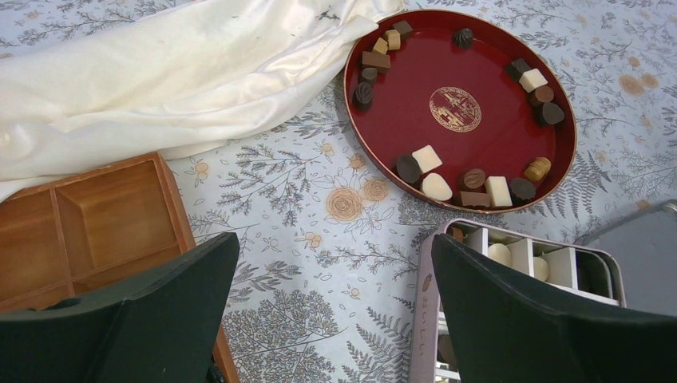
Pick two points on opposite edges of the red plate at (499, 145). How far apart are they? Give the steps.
True size ~ 29.8 cm
Edges: (348, 57), (569, 168)
Size in the image = sqrt((569 - 348)**2 + (168 - 57)**2) = 247 px
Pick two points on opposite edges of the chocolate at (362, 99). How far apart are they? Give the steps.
True size ~ 3.5 cm
Edges: (362, 82), (362, 111)
Size in the image = 111 - 82 = 29 px
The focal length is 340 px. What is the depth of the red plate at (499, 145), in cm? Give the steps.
Depth = focal length * true size / size in the image = 340 * 29.8 / 247 = 41.0 cm
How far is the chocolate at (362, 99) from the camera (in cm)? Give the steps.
Depth = focal length * true size / size in the image = 340 * 3.5 / 29 = 41.0 cm
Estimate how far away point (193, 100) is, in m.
0.348
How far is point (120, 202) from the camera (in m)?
0.331
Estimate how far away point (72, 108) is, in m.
0.324
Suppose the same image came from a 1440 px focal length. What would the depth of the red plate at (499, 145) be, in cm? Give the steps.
Depth = focal length * true size / size in the image = 1440 * 29.8 / 247 = 173.7 cm
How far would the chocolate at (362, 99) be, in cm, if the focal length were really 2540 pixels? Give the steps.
Depth = focal length * true size / size in the image = 2540 * 3.5 / 29 = 306.6 cm
